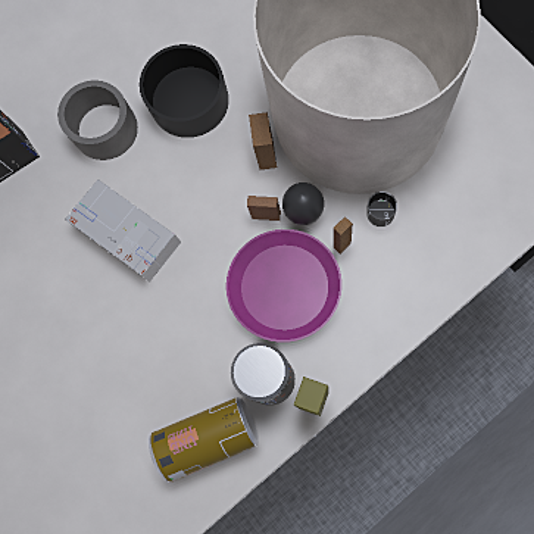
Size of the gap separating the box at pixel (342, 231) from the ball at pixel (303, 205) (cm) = 3.7
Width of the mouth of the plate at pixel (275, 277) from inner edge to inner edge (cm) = 14.9
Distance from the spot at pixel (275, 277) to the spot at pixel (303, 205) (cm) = 10.5
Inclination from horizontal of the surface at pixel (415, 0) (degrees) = 89
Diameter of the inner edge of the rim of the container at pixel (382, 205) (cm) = 3.7
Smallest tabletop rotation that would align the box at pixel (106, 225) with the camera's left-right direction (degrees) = 37
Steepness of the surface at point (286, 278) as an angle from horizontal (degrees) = 0
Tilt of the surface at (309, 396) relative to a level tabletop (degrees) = 0
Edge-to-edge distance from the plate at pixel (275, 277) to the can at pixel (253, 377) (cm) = 1.7
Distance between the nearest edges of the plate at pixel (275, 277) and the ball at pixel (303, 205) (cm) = 0.8
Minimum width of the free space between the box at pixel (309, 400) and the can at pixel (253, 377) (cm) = 1.6
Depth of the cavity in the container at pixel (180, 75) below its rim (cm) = 4.4
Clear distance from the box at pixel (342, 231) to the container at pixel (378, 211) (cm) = 4.0
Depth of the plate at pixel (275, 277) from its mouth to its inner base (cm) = 1.3
